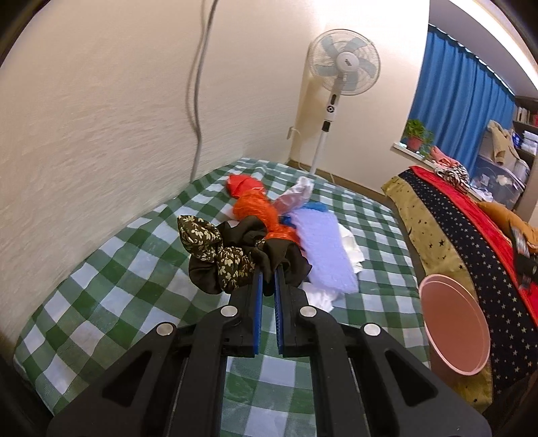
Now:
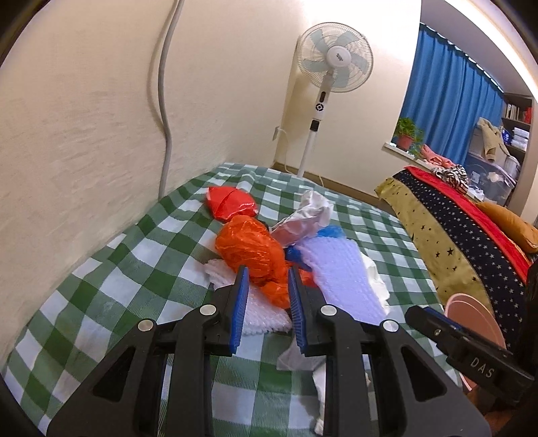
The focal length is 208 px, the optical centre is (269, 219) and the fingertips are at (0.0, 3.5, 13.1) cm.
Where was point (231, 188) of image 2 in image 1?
[246, 176]
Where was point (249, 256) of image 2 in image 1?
[253, 213]
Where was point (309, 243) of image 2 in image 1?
[297, 211]
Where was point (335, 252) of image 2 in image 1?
[317, 220]
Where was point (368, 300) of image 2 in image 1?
[342, 258]
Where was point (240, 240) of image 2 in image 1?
[248, 203]
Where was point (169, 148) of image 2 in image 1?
[200, 145]
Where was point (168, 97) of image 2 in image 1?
[201, 106]
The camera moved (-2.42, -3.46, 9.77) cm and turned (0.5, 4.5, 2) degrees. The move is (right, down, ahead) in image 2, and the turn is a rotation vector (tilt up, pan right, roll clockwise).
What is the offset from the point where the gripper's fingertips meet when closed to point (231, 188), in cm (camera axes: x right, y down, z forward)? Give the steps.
Same point in image 1: (246, 176)
Lens distortion: small
Corrected for the turn = (246, 176) rotated by (-0.5, -4.5, -2) degrees = (228, 179)
Shift in y = 179 − 188 = -9 px, too small to triangulate
Estimated depth ≈ 31.4 cm
Right of the camera ≈ -5.9 cm
Down from the camera ≈ -4.8 cm
Offset = (right, down, depth) − fingertips = (-5.9, -4.8, 31.4) − (0.0, 3.5, 13.1) = (-5.9, -8.3, 18.3) cm
Between the fingers? no
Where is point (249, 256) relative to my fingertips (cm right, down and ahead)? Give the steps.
Same point in image 1: (253, 213)
Lens distortion: small
Corrected for the turn = (253, 213) rotated by (-0.5, -4.5, -2) degrees = (236, 216)
Shift in y = 216 − 256 = -40 px
Pixels from centre = 216 − 219 = -3 px
Depth = (focal length × move down − pixels from centre × move ahead) / shift = (208 × (-3.46) − (-3) × 9.77) / (-40) = (-719.68 − (-29.31)) / (-40) = -690.37 / (-40) = 17.3 cm
Right of the camera = (x − centre x) × depth / focal length = (249 − 269) × 17.3 / 208 = -1.7 cm
Down from the camera = (y − centre y) × depth / focal length = (256 − 219) × 17.3 / 208 = 3.1 cm
Offset = (right, down, depth) − fingertips = (-1.7, 3.1, 17.3) − (0.0, 3.5, 13.1) = (-1.7, -0.4, 4.2) cm
Between the fingers? no
